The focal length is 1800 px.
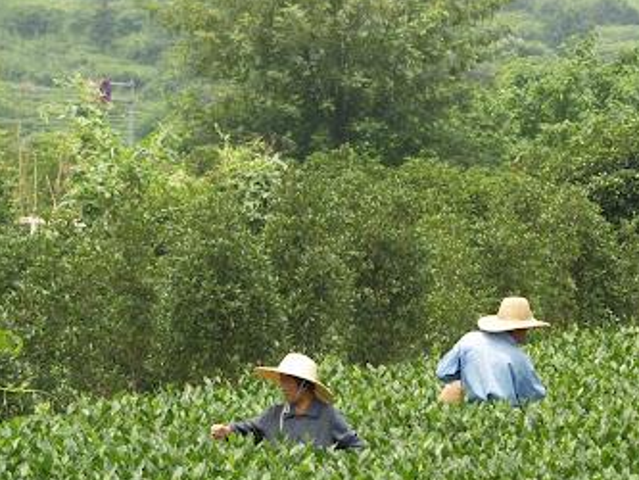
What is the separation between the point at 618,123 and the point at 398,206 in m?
6.46

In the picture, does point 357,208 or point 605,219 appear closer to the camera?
point 357,208

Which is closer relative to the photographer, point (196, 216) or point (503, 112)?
point (196, 216)

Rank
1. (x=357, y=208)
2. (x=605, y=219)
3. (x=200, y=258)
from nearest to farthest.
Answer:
(x=200, y=258)
(x=357, y=208)
(x=605, y=219)

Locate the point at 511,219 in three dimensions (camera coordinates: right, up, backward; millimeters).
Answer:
(2155, 228, -20326)

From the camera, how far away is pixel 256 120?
3789 cm

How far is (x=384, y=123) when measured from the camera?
37665 millimetres

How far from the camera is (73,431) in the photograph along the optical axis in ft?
33.5

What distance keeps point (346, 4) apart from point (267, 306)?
885 inches

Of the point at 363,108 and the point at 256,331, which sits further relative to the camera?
the point at 363,108

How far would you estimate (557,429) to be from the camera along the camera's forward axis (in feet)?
34.4

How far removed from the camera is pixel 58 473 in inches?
356

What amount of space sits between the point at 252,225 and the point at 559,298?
4977mm

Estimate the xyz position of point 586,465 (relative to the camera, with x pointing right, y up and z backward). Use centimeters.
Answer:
(138, -116, -938)

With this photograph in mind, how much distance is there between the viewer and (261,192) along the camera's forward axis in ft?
80.3

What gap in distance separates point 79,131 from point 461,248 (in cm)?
668

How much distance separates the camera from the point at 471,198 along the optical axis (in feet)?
79.6

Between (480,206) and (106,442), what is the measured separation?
14853mm

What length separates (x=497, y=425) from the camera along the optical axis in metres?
10.3

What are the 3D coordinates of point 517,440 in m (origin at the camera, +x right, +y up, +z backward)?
(1.09, -1.10, -9.98)

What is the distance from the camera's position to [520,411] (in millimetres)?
10680

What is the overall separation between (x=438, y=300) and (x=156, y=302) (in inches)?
157

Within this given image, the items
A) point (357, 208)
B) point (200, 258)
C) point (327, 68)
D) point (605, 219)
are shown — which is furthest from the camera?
point (327, 68)
